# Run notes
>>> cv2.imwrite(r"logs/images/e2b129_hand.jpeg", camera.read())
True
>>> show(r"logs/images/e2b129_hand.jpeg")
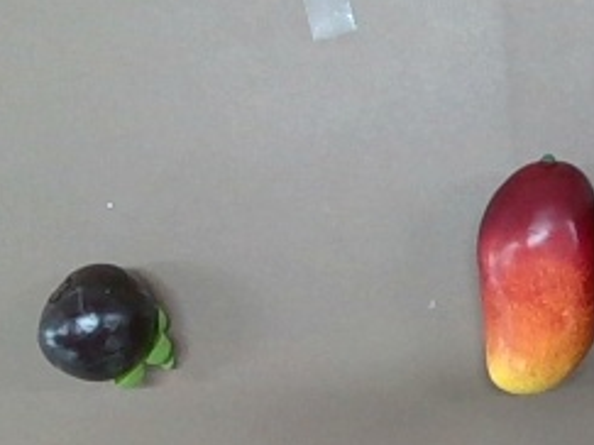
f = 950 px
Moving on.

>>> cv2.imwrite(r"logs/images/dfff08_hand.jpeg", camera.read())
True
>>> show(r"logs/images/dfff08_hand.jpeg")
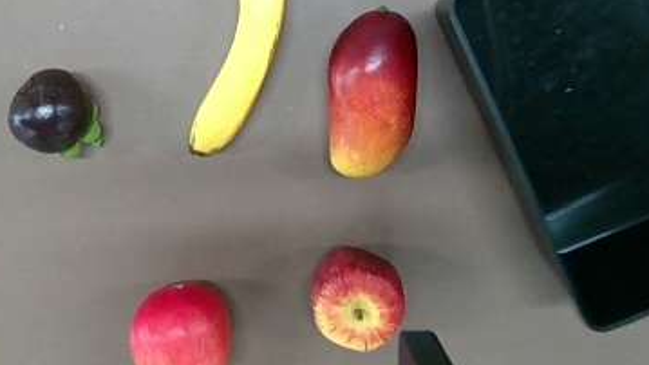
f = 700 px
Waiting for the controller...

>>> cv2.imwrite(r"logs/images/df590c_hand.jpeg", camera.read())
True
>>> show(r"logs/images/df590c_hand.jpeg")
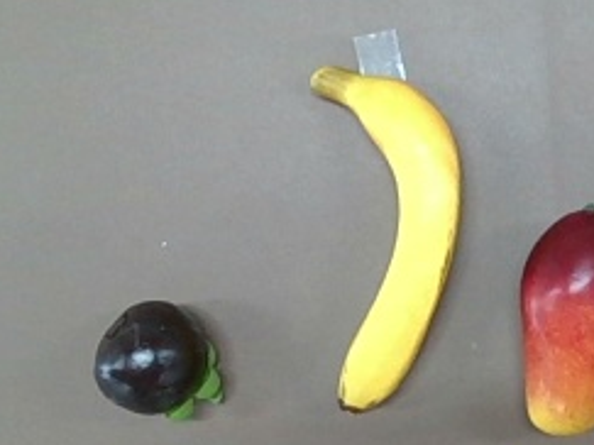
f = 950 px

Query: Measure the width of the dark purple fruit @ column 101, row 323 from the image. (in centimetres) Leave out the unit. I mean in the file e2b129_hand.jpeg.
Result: 5.7
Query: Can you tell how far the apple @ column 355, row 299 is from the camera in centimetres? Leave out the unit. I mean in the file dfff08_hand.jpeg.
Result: 49.5
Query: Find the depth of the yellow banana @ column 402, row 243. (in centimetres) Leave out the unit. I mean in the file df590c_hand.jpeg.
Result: 50.8
